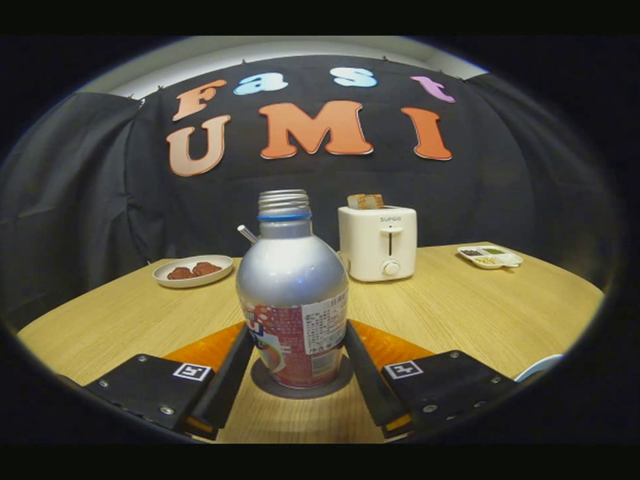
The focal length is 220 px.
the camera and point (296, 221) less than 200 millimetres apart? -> yes
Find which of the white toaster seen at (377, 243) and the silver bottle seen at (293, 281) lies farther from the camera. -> The white toaster.
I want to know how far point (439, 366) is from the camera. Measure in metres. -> Somewhere near 0.070 metres.
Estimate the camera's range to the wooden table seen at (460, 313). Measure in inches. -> Its depth is about 10.4 inches.
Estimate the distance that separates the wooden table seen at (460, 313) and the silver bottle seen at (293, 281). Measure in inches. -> Somewhere around 11.7 inches.
